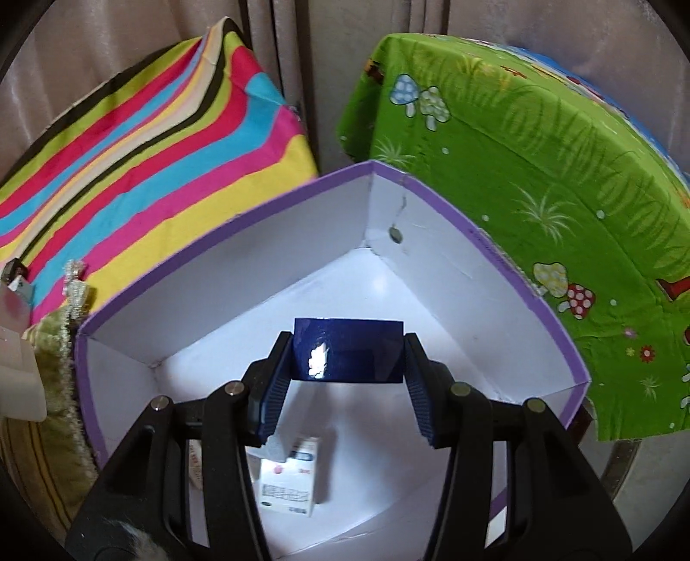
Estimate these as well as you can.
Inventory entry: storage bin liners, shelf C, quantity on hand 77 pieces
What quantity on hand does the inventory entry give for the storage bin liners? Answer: The quantity on hand is 77 pieces.
Which of the dark blue box at column 348, row 351 and the green mushroom-print cloth at column 538, row 151 is at the front, depth-wise? Answer: the dark blue box
What is the depth value of the surface at column 419, row 237 in m? Answer: 0.23m
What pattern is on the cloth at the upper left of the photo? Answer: It has bold multicoloured stripes.
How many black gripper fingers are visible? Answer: Two black gripper fingers are visible.
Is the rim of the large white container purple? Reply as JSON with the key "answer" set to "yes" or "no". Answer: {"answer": "yes"}
